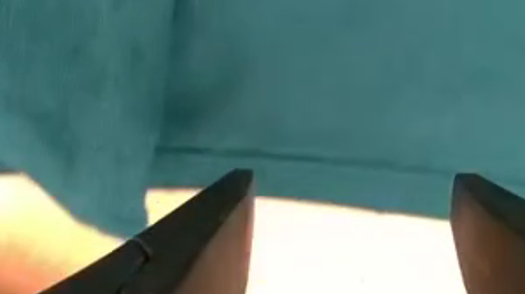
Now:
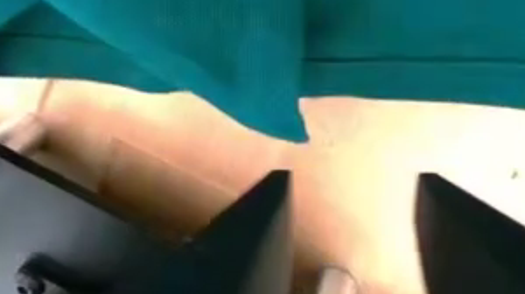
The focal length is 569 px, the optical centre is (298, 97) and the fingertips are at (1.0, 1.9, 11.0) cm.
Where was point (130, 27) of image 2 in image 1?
out of view
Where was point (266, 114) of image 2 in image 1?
[107, 202]
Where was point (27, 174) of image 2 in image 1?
out of view
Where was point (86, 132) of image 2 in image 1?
out of view
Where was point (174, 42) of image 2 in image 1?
[12, 107]
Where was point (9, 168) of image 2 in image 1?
out of view
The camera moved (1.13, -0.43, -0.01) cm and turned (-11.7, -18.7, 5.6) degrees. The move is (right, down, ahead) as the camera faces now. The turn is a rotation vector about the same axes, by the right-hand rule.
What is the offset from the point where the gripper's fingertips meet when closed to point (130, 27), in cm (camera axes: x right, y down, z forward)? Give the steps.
Same point in image 1: out of view, so can't triangulate
Estimated depth ~ 13.1 cm
Right of the camera = (x - centre x) * depth / focal length = (130 - 298) * 13.1 / 569 = -3.9 cm
Down from the camera = (y - centre y) * depth / focal length = (27 - 97) * 13.1 / 569 = -1.6 cm
Offset = (right, down, depth) - fingertips = (-3.9, -1.6, 13.1) - (1.0, 1.9, 11.0) = (-4.9, -3.5, 2.1) cm
Would closing now pinch that exact spot? no
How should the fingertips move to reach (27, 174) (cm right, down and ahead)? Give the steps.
Same point in image 1: out of view, so can't triangulate
Estimated depth ~ 15.2 cm
Right of the camera = (x - centre x) * depth / focal length = (27 - 298) * 15.2 / 569 = -7.2 cm
Down from the camera = (y - centre y) * depth / focal length = (174 - 97) * 15.2 / 569 = 2.1 cm
Offset = (right, down, depth) - fingertips = (-7.2, 2.1, 15.2) - (1.0, 1.9, 11.0) = (-8.2, 0.2, 4.2) cm
Would closing now pinch that exact spot? no
